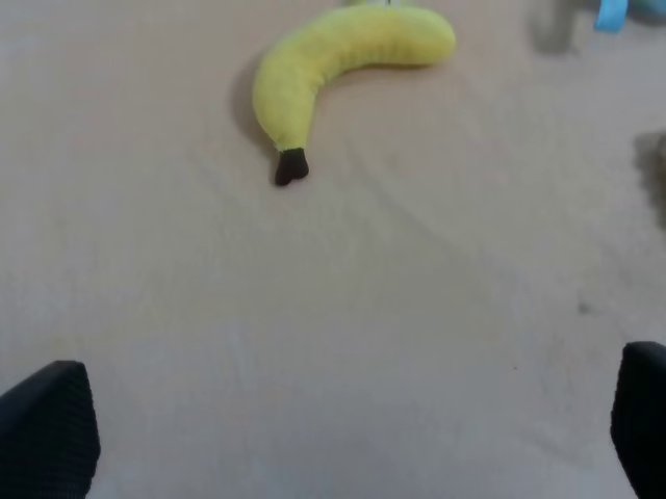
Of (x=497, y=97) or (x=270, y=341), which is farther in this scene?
(x=497, y=97)

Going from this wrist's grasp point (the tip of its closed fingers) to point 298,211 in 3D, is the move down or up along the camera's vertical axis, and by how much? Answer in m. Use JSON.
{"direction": "up", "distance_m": 0.058}

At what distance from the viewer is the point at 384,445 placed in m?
0.418

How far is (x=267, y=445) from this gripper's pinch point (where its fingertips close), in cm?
32.0

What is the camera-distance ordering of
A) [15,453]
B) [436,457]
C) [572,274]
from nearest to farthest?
1. [15,453]
2. [436,457]
3. [572,274]

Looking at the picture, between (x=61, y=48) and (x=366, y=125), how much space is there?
0.265 meters

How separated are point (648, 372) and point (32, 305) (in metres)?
0.444

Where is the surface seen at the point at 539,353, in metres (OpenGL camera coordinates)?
(0.138, -0.070, -0.434)

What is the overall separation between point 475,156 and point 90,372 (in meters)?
0.320

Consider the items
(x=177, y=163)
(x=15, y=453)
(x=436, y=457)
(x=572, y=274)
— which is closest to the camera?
(x=15, y=453)

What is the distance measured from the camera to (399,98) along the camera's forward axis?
0.506m

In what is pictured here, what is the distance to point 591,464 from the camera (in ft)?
1.343

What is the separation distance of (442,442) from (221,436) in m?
0.146

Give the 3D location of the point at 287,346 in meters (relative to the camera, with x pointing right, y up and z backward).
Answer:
(-0.034, -0.067, -0.442)

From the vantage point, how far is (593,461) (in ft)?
1.345

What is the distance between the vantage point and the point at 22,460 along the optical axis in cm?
9.5

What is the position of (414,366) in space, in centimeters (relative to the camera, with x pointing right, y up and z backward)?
(5.4, -7.9, -43.5)

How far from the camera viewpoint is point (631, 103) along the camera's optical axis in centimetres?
49.5

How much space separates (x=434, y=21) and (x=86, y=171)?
0.290m

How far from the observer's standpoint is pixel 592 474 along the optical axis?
40.7cm

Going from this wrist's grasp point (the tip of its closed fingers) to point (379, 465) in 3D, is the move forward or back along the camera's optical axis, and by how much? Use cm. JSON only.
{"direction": "forward", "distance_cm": 29.4}

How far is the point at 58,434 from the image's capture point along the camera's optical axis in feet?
0.347

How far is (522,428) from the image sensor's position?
41.8 cm

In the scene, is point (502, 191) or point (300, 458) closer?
point (300, 458)

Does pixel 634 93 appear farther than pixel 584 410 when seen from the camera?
Yes

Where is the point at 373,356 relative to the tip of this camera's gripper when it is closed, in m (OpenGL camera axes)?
(0.022, -0.045, -0.318)

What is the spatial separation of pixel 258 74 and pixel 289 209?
0.341 ft
